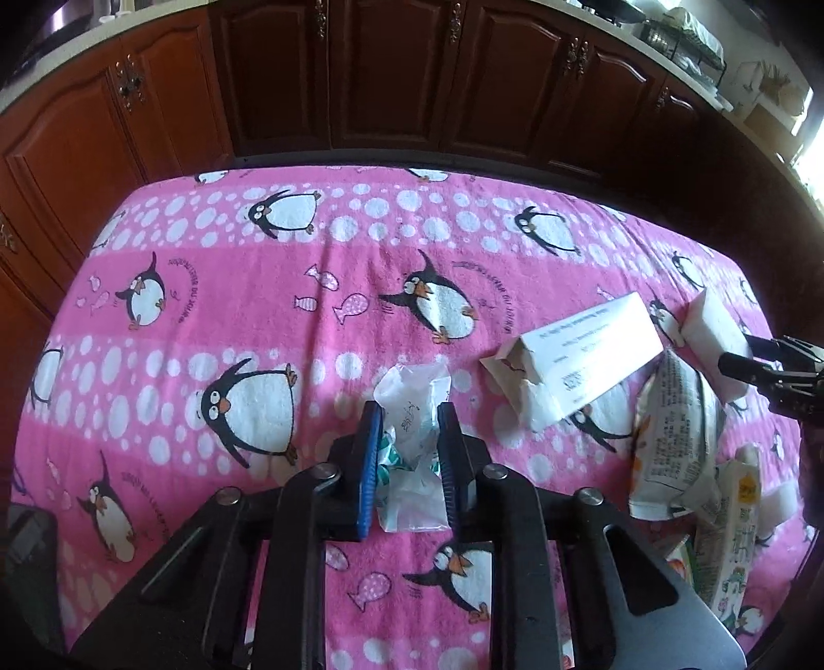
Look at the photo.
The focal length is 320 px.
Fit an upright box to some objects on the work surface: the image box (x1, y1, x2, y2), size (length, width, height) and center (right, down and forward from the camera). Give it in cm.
- white cardboard box: [481, 293, 663, 432]; [12.1, 4.4, 2.0]; [9.8, 1.2, 15.8] cm

